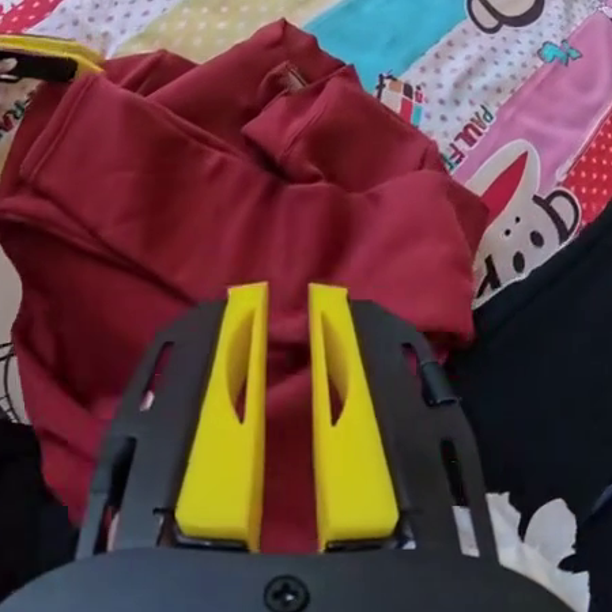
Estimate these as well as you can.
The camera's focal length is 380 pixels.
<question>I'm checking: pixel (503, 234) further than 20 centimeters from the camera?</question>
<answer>yes</answer>
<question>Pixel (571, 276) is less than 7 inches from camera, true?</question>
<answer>no</answer>
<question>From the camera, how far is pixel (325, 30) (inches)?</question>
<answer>Approximately 14.6 inches.</answer>
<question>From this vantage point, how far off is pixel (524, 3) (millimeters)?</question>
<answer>It's about 406 millimeters away.</answer>
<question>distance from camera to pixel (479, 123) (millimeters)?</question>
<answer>411 millimeters.</answer>
